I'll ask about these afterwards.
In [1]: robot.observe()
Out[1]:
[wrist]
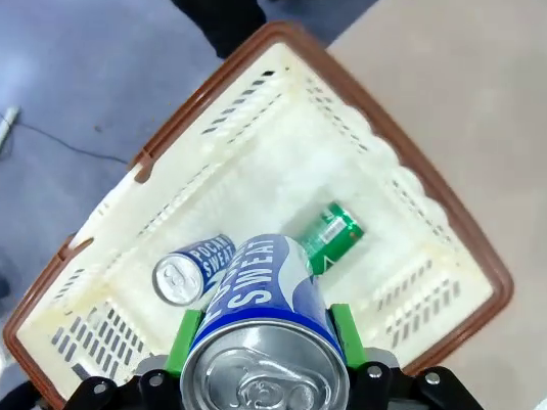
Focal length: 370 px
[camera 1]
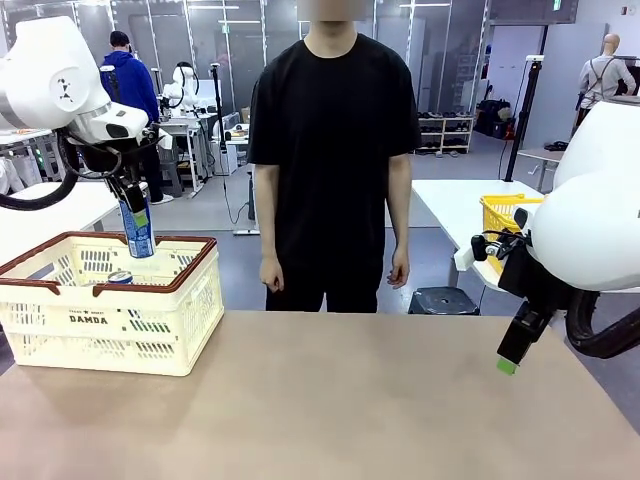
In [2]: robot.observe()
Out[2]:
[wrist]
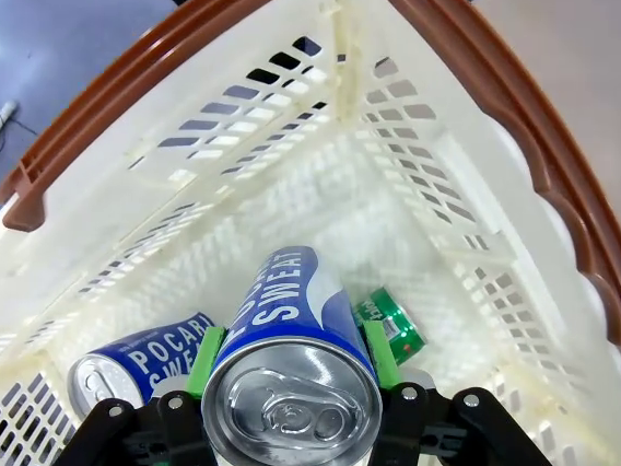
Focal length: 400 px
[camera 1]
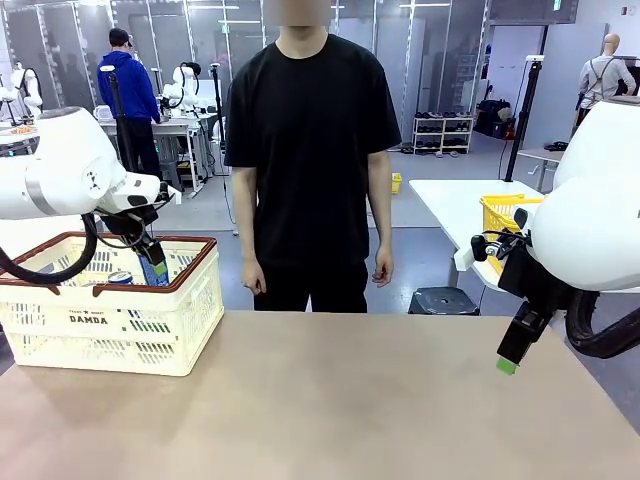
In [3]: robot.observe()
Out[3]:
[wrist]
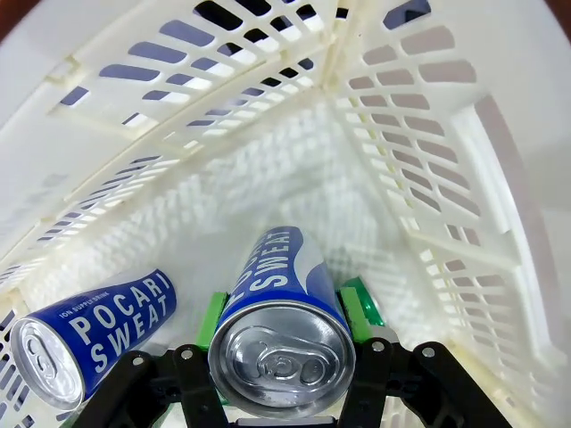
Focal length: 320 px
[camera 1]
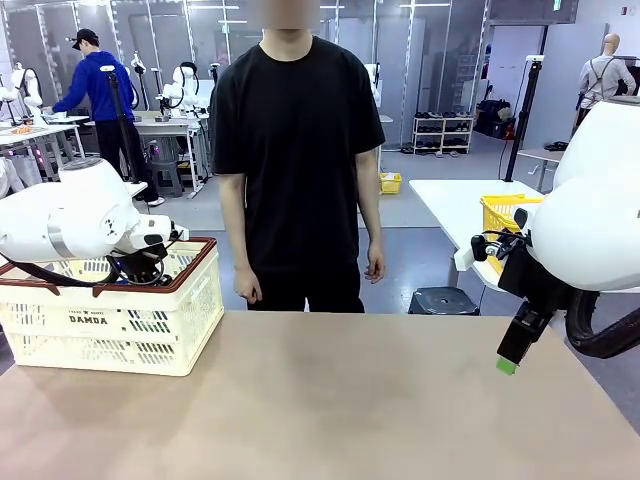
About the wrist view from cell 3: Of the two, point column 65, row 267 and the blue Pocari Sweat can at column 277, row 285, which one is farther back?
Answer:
point column 65, row 267
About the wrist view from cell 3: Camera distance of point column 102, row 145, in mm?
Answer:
122 millimetres
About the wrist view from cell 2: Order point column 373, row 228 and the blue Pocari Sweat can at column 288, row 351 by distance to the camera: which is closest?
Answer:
the blue Pocari Sweat can at column 288, row 351
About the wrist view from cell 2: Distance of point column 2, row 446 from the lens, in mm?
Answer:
210 millimetres
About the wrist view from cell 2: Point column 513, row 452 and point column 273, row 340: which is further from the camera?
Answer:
point column 273, row 340
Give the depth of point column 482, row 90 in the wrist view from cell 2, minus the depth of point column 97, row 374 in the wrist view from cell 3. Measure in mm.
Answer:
-34 millimetres
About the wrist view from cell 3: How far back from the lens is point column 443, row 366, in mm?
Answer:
88 millimetres
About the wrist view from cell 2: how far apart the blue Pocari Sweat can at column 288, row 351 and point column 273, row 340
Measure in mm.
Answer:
5 millimetres
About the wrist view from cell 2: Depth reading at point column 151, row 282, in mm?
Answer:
307 millimetres
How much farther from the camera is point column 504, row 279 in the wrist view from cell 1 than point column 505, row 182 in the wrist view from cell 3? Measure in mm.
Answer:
131 millimetres
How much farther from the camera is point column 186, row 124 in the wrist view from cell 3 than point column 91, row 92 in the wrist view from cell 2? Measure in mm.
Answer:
58 millimetres
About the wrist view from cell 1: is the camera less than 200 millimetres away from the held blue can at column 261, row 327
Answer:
yes
